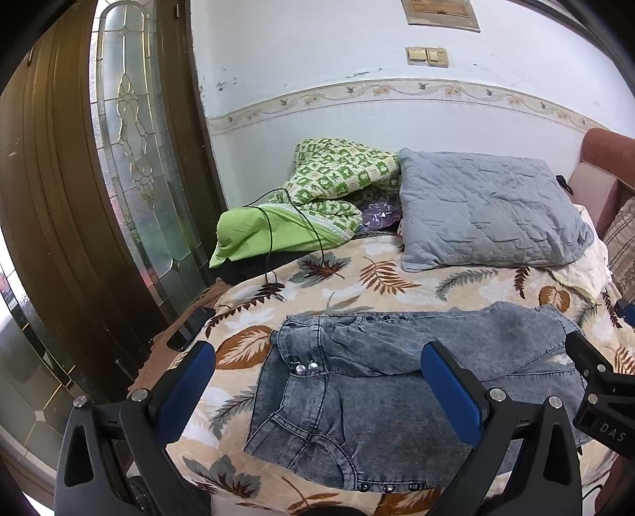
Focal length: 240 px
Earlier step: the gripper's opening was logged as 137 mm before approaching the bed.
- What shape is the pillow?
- The pillow is roughly rectangular with rounded corners.
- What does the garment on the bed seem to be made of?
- It seems to be made of denim.
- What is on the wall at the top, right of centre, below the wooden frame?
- A pair of light switches
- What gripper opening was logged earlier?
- 137 mm
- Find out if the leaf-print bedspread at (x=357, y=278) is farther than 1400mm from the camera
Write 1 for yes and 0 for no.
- 0
